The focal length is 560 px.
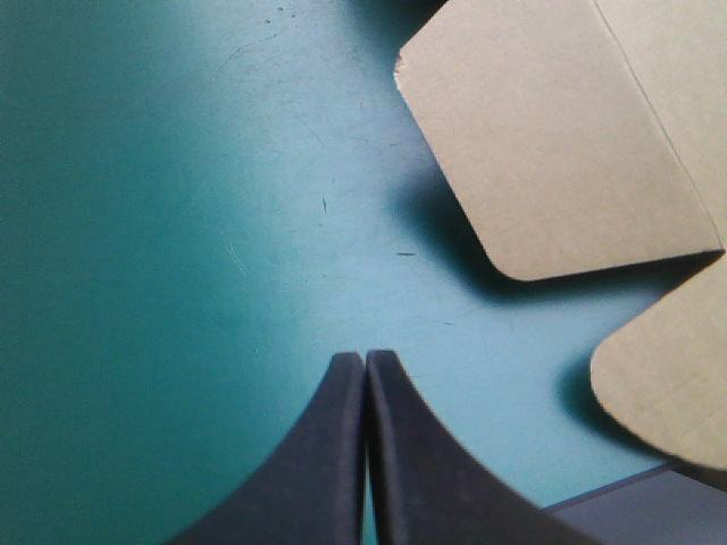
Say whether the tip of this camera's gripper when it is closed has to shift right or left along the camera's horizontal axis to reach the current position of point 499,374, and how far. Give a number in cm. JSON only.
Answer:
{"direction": "right", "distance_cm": 6.5}

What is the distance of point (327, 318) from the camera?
0.906 ft

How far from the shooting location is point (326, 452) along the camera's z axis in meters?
0.079

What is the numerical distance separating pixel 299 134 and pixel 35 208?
14.5 centimetres

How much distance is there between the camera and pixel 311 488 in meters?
0.070

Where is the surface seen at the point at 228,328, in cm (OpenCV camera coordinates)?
(-6.3, 4.1, 27.3)

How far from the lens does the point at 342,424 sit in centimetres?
8.6

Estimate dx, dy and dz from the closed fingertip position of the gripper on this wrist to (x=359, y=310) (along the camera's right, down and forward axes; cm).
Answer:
(-0.1, 0.1, 15.8)

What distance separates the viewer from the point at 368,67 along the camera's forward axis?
0.345m

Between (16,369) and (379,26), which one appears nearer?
(16,369)

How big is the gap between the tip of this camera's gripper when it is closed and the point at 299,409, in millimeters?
148

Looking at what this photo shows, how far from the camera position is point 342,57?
348mm

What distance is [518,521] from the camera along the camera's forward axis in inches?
2.41

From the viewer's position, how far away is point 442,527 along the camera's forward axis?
60 millimetres

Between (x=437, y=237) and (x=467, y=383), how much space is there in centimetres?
7.6

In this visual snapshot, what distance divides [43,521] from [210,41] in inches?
10.68

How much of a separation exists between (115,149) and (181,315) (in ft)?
0.358

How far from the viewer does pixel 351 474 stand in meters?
0.074

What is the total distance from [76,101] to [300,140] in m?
0.133

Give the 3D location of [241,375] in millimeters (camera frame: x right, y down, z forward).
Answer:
(-55, 61, 264)

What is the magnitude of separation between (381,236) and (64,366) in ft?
0.538

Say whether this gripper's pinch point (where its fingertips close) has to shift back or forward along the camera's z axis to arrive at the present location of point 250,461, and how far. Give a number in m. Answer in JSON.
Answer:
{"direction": "forward", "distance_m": 0.128}

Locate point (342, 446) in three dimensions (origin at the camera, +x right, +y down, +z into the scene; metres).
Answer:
(-0.002, 0.029, 0.080)
